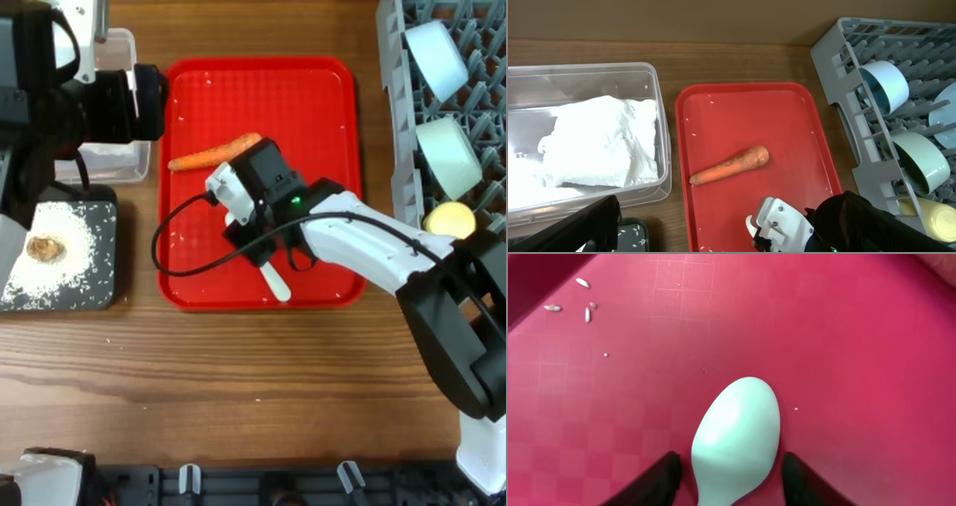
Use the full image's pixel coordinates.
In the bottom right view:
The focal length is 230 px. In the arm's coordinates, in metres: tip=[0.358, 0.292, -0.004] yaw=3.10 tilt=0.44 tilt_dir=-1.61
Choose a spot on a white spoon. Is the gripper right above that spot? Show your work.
White spoon: at (736, 439)
Where the gripper would land: (729, 462)
Offset right in the picture ≈ 0.003 m
Offset up in the picture ≈ 0.010 m
Picture right, in the arm's axes = (cos(yaw), sin(yaw)) = (cos(3.10), sin(3.10)) = (-0.999, 0.042)
Picture up, in the arm's axes = (-sin(yaw), cos(yaw)) = (-0.042, -0.999)
Move = offset right · picture right + offset up · picture up = 0.003 · (-0.999, 0.042) + 0.010 · (-0.042, -0.999) = (-0.003, -0.010) m
Target = tip + move = (0.358, 0.292) + (-0.003, -0.010) = (0.355, 0.282) m
Distance to move = √((-0.003)² + (-0.010)²) = 0.010 m
Lined up (within 0.02 m)? 0.010 < 0.02, so yes
